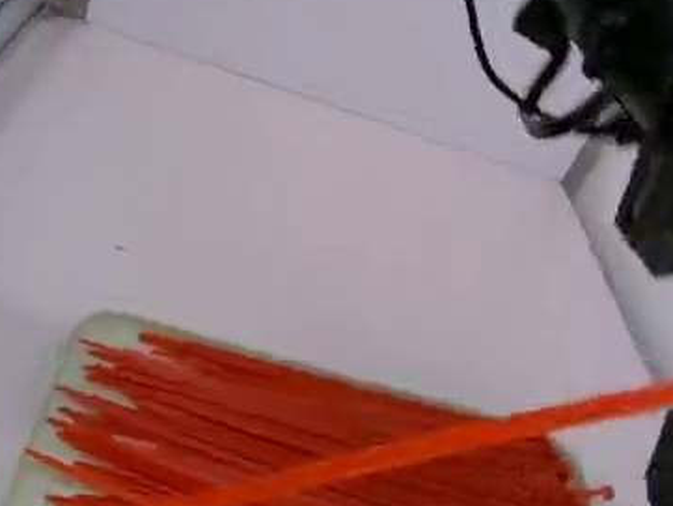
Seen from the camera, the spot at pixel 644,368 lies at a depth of 699 millimeters.
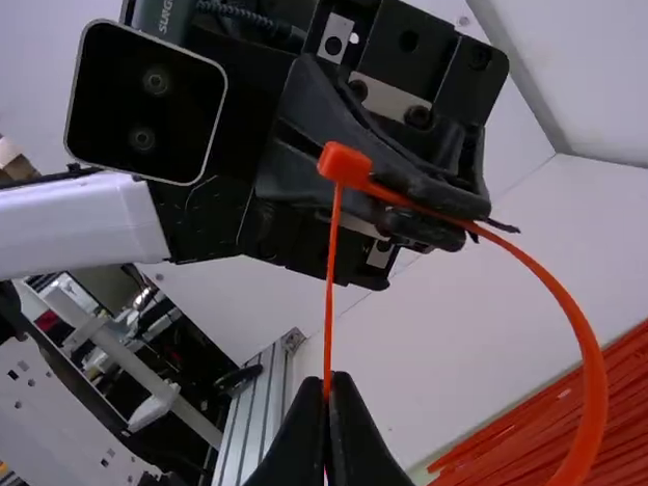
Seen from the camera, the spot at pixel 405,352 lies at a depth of 603 millimeters.
